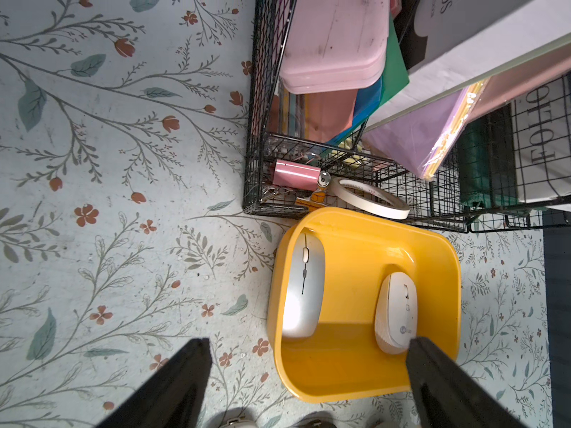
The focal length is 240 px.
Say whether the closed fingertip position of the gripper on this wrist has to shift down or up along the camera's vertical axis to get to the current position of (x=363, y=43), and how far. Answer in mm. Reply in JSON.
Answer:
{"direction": "up", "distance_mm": 165}

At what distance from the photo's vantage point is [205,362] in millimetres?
97

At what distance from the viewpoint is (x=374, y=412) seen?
0.301 meters

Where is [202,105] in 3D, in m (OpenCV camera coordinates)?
(-0.086, -0.107, 0.262)

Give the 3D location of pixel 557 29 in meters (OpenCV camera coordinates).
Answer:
(0.144, -0.092, 0.114)

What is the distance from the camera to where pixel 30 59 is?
0.217 m

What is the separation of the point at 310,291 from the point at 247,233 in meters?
0.089

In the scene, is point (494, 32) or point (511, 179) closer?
point (494, 32)

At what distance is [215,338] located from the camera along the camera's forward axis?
0.246m

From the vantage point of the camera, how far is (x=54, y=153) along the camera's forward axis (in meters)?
0.217

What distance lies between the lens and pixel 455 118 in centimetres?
18.1

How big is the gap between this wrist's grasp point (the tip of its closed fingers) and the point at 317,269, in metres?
0.166

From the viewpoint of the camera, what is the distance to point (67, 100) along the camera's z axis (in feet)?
0.733

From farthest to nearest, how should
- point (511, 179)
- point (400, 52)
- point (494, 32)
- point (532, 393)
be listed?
point (532, 393)
point (511, 179)
point (400, 52)
point (494, 32)

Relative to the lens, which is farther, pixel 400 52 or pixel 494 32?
pixel 400 52

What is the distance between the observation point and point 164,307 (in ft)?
0.768

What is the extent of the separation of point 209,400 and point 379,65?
1.037 ft

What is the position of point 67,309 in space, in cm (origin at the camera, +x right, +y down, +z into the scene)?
(-17.6, 7.3, 21.1)

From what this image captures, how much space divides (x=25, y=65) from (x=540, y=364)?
88.7 cm

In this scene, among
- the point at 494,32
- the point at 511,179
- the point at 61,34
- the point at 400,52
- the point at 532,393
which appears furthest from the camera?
the point at 532,393

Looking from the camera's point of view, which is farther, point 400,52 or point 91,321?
point 91,321

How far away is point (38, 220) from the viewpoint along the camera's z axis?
21.0 centimetres

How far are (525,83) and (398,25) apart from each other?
10.2 cm

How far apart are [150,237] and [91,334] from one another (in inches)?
3.33

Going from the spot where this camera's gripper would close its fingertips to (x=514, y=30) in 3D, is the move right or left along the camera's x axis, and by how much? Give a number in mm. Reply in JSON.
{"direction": "right", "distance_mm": 117}

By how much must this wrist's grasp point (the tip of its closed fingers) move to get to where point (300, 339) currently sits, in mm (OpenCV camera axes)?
(9, 77, 165)

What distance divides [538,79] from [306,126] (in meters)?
0.187
